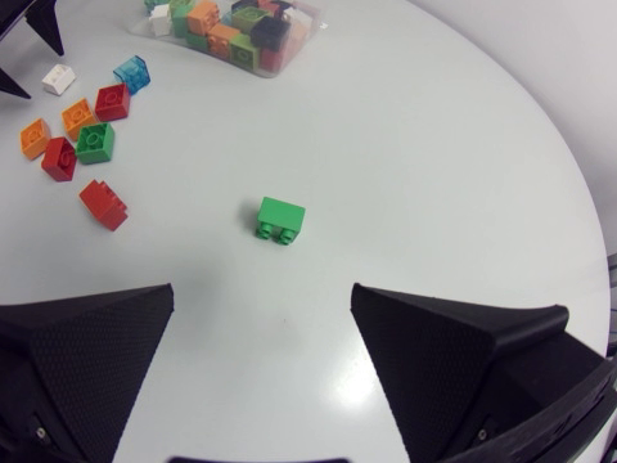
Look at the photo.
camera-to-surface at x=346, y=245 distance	9.6 inches
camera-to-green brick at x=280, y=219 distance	8.1 inches
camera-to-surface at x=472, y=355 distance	1.9 inches
